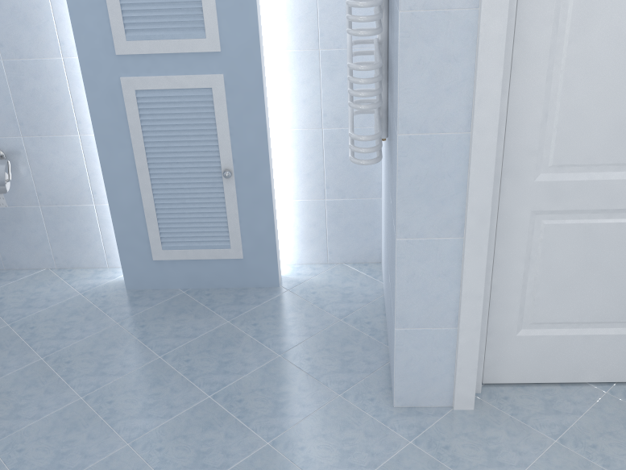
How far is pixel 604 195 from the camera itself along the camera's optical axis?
2187mm

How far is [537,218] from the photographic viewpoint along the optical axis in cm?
225

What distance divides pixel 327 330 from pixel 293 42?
1.17 m

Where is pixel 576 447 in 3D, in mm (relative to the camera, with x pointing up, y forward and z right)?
(-682, 2270, 848)

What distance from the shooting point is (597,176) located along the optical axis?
2165 millimetres

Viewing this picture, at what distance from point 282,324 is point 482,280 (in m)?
1.02

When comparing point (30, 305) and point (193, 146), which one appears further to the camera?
point (30, 305)

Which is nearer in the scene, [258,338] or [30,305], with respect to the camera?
[258,338]

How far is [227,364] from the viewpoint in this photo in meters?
2.73

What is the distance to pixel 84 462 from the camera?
232 centimetres

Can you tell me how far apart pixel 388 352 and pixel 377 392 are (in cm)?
24

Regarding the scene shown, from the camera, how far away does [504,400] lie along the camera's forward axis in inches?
97.7

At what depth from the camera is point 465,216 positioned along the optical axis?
2.12 metres

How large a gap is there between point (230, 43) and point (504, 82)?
1.14m

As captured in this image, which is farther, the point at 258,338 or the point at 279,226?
the point at 279,226

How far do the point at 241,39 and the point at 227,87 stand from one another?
0.63 ft

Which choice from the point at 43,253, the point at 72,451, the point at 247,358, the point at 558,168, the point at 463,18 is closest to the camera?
the point at 463,18

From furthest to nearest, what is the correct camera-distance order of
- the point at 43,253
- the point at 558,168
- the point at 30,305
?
the point at 43,253 → the point at 30,305 → the point at 558,168

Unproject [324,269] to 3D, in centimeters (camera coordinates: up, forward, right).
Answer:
(-16, 333, 5)

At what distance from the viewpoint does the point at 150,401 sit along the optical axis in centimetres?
257

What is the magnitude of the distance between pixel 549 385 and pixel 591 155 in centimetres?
87

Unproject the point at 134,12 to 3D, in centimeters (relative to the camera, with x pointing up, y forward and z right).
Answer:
(82, 267, -66)

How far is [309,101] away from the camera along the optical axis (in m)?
3.01
